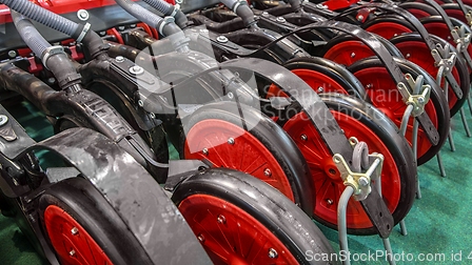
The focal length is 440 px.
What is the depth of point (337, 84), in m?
1.265
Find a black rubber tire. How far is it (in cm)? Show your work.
Position in the image: (260, 209)
Edges: (193, 176), (332, 249)
Span in pixels = √((332 - 193)² + (249 - 176)²) = 157 px
Physical span ≈ 26.4 cm
Distance from the camera = focal length · physical span / span in pixels = 440 · 26.4 / 157 = 74.0 cm
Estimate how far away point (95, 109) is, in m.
1.029
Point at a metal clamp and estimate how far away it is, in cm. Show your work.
Position in the image: (359, 177)
Edges: (340, 175), (379, 174)
Span in pixels = √((379 - 340)² + (175 - 174)²) = 39 px
Physical span ≈ 7.7 cm
Distance from the camera = focal length · physical span / span in pixels = 440 · 7.7 / 39 = 86.9 cm
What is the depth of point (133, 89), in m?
1.178
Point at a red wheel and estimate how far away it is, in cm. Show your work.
Position in the image: (247, 220)
Edges: (177, 190), (329, 253)
Span in pixels = √((329 - 177)² + (253 - 190)²) = 165 px
Physical span ≈ 28.3 cm
Distance from the camera = focal length · physical span / span in pixels = 440 · 28.3 / 165 = 75.5 cm
